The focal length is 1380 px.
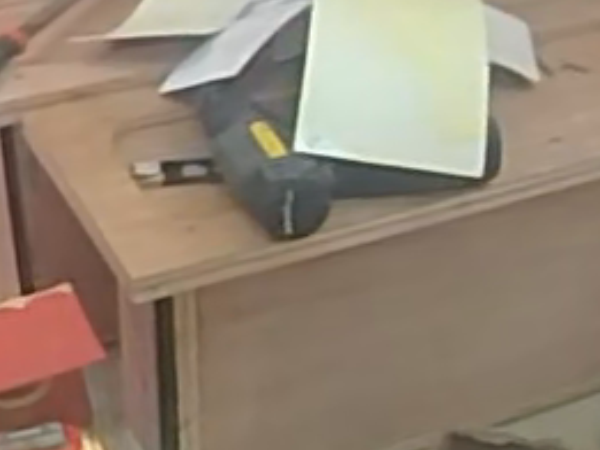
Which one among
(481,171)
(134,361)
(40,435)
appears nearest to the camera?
(40,435)

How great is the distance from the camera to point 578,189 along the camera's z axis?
1.054 m

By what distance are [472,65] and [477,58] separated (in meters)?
0.010

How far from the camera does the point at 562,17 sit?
1267mm

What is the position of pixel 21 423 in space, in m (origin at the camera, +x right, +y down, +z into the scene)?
(-0.171, 0.122, 0.843)

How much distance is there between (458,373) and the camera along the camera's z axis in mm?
1093

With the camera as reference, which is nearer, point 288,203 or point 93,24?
point 288,203

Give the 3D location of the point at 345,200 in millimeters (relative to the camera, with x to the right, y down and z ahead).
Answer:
(32, -16, 954)

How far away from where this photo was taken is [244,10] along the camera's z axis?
3.829 ft

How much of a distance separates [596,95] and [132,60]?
37.0cm

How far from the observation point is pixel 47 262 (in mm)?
1131

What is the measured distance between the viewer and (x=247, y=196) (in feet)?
3.050

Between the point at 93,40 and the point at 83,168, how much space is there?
0.606 feet

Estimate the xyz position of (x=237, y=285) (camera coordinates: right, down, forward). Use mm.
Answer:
(-43, 42, 949)

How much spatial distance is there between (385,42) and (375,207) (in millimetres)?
118

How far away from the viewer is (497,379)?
1.097 meters

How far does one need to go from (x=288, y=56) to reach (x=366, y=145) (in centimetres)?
11.9

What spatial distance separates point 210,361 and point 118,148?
0.173 meters

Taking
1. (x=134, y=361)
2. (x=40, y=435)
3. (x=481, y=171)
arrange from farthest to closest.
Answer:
(x=134, y=361)
(x=481, y=171)
(x=40, y=435)

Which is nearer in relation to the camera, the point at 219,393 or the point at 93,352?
the point at 93,352

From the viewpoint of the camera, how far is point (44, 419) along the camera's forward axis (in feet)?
2.770

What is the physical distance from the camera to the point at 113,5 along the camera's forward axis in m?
1.175
